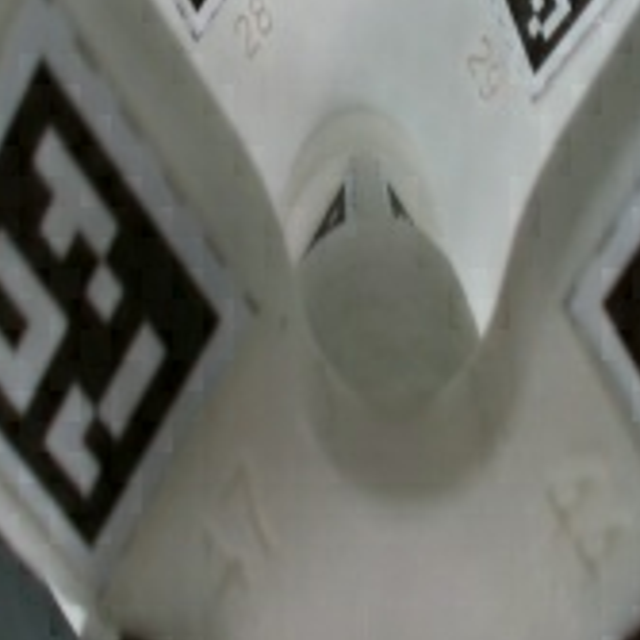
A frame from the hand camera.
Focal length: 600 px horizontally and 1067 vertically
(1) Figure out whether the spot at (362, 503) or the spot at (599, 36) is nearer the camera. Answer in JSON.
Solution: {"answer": "spot at (362, 503)"}
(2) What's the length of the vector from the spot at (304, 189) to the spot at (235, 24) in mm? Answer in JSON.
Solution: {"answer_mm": 30}
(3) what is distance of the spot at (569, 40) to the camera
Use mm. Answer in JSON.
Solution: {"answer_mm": 156}
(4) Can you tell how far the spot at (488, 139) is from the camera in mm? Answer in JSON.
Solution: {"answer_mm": 162}
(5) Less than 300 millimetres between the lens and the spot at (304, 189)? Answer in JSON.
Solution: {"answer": true}
